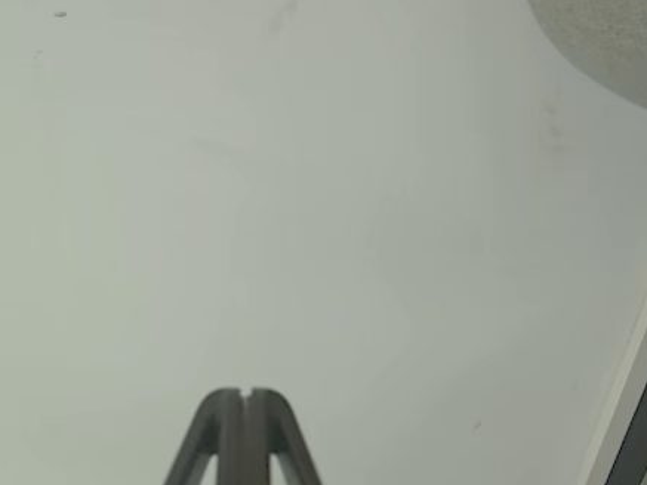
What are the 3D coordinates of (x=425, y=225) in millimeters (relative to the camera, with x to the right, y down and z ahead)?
(82, -13, 629)

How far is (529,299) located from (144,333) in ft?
1.135

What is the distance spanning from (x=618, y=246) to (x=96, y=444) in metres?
0.508

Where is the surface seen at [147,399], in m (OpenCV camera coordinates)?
(-0.166, 0.145, 0.644)

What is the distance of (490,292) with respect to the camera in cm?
65.9

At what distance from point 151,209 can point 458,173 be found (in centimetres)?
25.2

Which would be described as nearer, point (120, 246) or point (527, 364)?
point (120, 246)

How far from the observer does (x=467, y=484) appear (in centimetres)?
72.7

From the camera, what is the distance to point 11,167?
0.565m

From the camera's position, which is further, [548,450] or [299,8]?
[548,450]

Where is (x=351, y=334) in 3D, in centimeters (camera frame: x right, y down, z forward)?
(2.2, 8.3, 65.3)

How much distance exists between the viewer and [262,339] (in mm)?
643

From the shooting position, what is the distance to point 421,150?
0.609m

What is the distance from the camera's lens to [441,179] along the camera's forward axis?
619mm

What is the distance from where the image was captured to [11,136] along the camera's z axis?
0.557 meters

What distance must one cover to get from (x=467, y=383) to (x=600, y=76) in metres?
0.366

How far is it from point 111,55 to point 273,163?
0.477 ft

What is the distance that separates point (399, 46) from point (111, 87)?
0.219 metres

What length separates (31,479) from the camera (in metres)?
0.655

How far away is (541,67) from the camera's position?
0.602m

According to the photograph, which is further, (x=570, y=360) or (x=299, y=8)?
(x=570, y=360)
